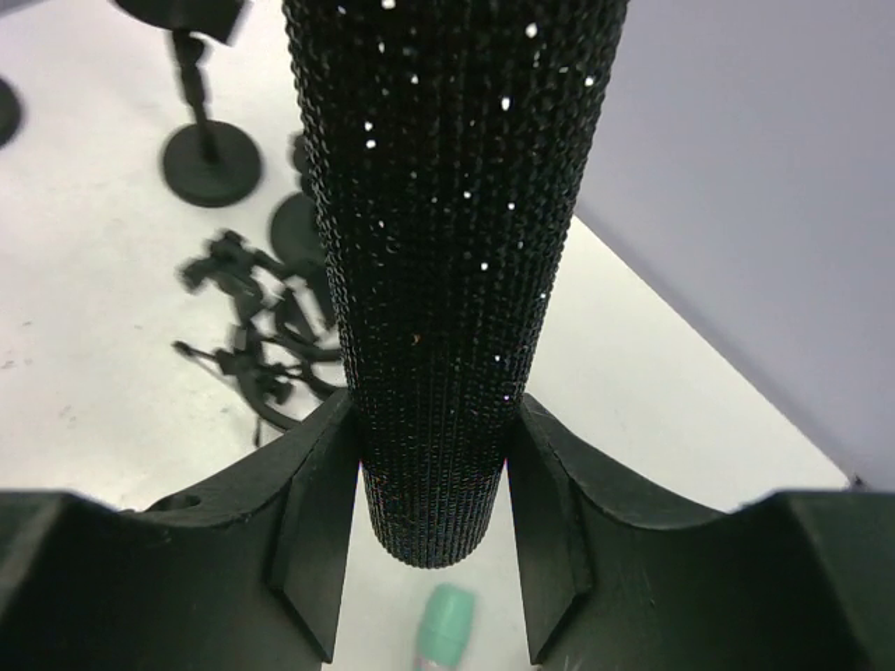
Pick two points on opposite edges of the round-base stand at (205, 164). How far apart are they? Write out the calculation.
Actual size ≈ 10.4 cm
Edges: (162, 164), (260, 164)
Size in pixels = 260 - 162 = 98 px
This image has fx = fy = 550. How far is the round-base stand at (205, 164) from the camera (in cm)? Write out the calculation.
Distance from the camera = focal length · actual size / size in pixels = 550 · 10.4 / 98 = 58.4 cm
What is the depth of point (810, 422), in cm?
68.8
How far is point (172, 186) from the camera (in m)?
0.60
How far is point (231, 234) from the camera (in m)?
0.27
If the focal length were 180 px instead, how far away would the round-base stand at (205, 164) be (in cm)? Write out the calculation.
Distance from the camera = focal length · actual size / size in pixels = 180 · 10.4 / 98 = 19.1 cm
